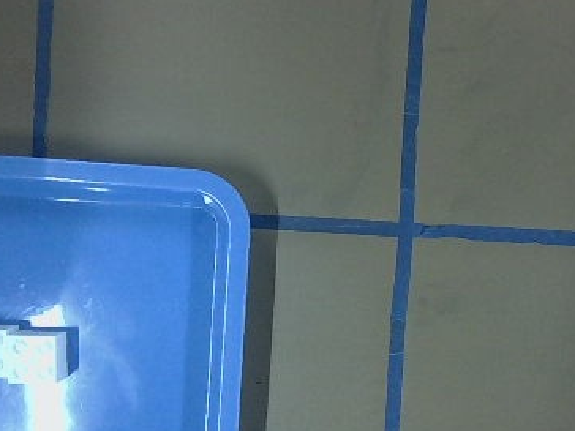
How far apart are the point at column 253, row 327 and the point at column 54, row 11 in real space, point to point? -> around 247 millimetres
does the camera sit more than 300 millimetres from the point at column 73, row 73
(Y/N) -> Y
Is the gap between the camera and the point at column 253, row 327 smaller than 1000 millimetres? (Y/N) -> Y
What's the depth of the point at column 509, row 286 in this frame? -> around 484 millimetres
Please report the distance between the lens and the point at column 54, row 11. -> around 508 millimetres
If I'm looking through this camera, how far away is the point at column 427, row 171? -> around 487 millimetres
